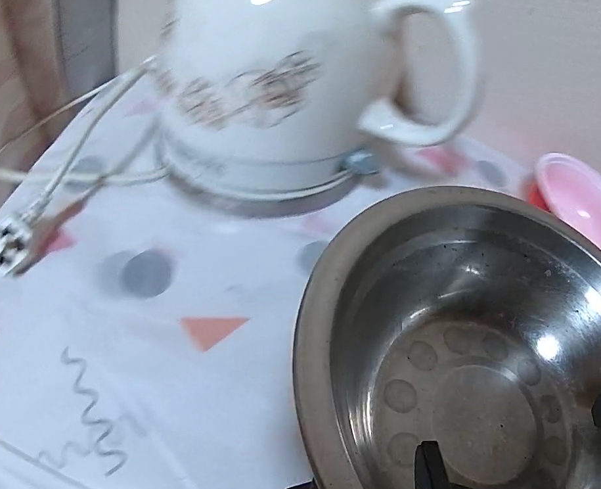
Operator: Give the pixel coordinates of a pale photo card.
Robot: I don't see a pale photo card.
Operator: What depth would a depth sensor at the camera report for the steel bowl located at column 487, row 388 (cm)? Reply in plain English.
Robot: It's about 15.4 cm away.
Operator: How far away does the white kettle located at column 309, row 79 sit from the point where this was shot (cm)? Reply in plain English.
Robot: 18.7 cm.
